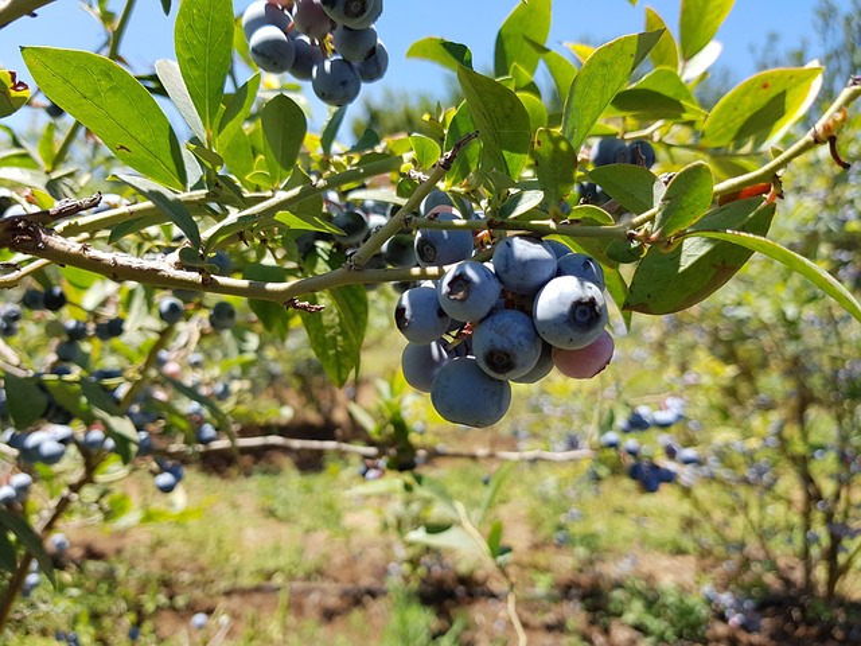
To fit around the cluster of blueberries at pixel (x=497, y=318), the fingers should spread 4.4 centimetres.
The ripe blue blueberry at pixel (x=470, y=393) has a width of 1.6 centimetres.
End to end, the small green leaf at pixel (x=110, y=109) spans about 4.4 centimetres.
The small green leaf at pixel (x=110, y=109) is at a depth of 19.9 centimetres.
